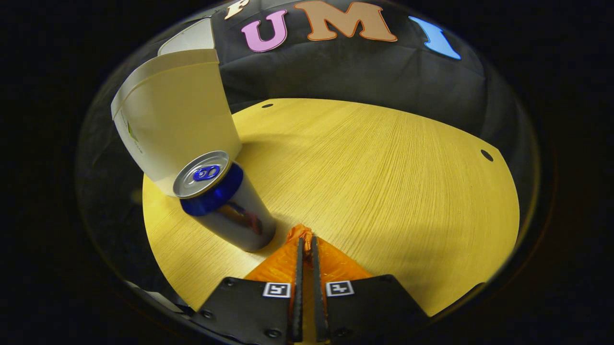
Operator: What's the depth of point x=206, y=90 in this frame? Roughly is fine.
Robot: 17 centimetres
Operator: Please tell me the depth of the upright pop can at x=221, y=201 as seen from the camera. Roughly is fine.
Robot: 10 centimetres
Operator: is point x=332, y=170 further away than 50 centimetres from cam
Robot: nope
Operator: In three-dimensional space, how far apart are point x=314, y=102 and the upright pop can at x=221, y=201? Roughly is fine.
Robot: 59 centimetres
Operator: Estimate the camera's range to point x=265, y=189. Roughly is fine.
Robot: 23 centimetres
Operator: depth of point x=302, y=126
Roughly is fine.
Robot: 38 centimetres
